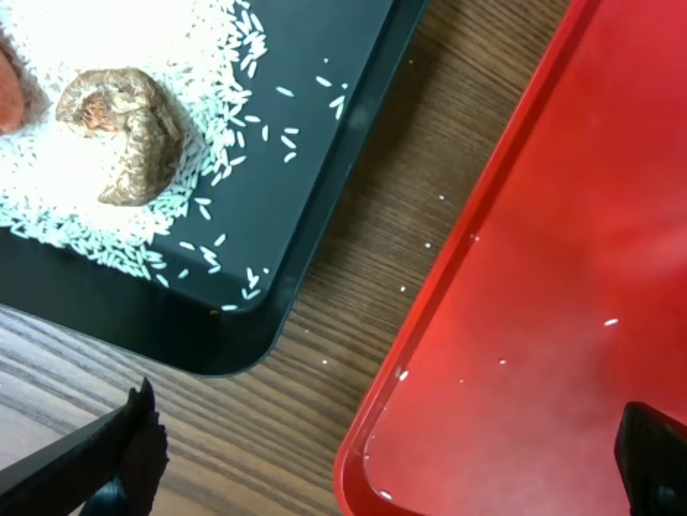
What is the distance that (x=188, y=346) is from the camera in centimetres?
19.2

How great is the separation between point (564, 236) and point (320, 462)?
163 mm

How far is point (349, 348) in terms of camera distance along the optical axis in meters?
0.22

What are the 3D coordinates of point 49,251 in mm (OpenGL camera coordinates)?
(-120, 3, -207)

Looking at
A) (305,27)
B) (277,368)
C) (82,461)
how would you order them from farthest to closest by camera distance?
(277,368) → (305,27) → (82,461)

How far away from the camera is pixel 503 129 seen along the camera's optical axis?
0.20 m

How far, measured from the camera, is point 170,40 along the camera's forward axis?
18.6 centimetres

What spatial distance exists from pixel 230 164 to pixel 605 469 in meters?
0.24

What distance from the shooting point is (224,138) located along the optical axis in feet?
0.64

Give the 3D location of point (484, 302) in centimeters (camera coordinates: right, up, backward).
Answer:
(6.6, -2.1, -21.6)

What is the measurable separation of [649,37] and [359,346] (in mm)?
183

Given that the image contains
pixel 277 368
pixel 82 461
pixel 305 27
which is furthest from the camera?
pixel 277 368

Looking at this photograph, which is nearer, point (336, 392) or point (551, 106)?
point (551, 106)

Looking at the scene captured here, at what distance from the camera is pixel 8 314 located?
8.69 inches

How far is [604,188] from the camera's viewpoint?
0.20 metres

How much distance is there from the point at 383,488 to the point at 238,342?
0.12 meters

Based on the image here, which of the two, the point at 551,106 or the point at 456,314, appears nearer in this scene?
the point at 551,106

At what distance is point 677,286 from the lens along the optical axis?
0.697ft

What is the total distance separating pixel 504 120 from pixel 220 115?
11.7 centimetres

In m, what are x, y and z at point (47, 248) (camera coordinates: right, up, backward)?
(-0.121, 0.004, -0.207)

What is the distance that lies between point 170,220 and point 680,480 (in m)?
0.19

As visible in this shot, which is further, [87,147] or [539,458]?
[539,458]

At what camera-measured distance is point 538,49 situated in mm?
189
